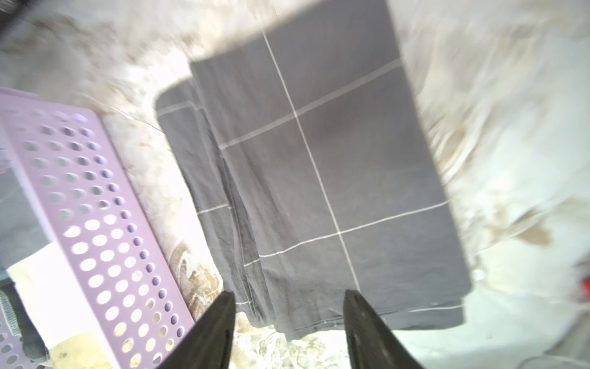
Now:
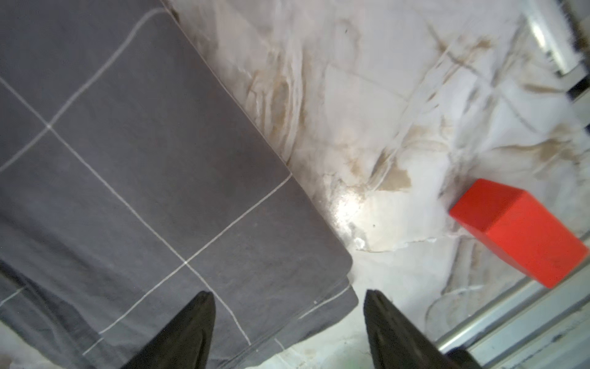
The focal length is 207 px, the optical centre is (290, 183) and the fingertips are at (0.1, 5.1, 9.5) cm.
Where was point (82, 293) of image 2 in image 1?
[268, 225]
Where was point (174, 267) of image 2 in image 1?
[329, 233]
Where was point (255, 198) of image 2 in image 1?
[413, 207]
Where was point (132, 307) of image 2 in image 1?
[289, 249]
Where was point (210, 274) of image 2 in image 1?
[353, 249]
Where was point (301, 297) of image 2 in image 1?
[423, 294]
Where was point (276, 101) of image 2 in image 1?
[451, 141]
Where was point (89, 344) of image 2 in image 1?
[248, 260]
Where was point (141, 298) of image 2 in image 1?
[296, 245]
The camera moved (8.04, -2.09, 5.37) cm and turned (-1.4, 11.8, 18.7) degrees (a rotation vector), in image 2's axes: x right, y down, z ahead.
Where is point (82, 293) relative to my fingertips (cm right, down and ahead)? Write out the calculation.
Same point in image 1: (268, 225)
Lens distortion: small
Corrected for the turn = (268, 225) rotated by (1.4, -11.8, -18.7) degrees = (239, 233)
Disparity in x = 239 - 82 = 157 px
Pixels from centre = 239 - 290 = -51 px
Depth = (focal length × move right - pixels from centre × move ahead) / disparity = (207 × 8.04 - (-51) × 5.37) / 157 = (1664.28 - (-273.87)) / 157 = 1938.15 / 157 = 12.3 cm
Right of the camera ≈ -12.4 cm
Down from the camera ≈ 6.1 cm
From the fingertips = (right, down, depth) - fingertips = (-12.4, 6.1, 12.3) - (0.1, 5.1, 9.5) = (-12.5, 1.0, 2.8) cm
Would closing now pinch that exact spot? no
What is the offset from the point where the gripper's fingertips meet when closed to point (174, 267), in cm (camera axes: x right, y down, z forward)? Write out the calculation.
Same point in image 1: (329, 233)
Lens distortion: small
Corrected for the turn = (329, 233) rotated by (1.4, -11.8, -18.7) degrees = (299, 219)
Disparity in x = 299 - 174 = 125 px
Pixels from centre = 299 - 290 = 9 px
Depth = (focal length × move right - pixels from centre × move ahead) / disparity = (207 × 8.04 - 9 × 5.37) / 125 = (1664.28 - 48.33) / 125 = 1615.95 / 125 = 12.9 cm
Right of the camera ≈ -7.2 cm
Down from the camera ≈ 4.8 cm
From the fingertips = (right, down, depth) - fingertips = (-7.2, 4.8, 12.9) - (0.1, 5.1, 9.5) = (-7.3, -0.3, 3.4) cm
Would closing now pinch that exact spot? no
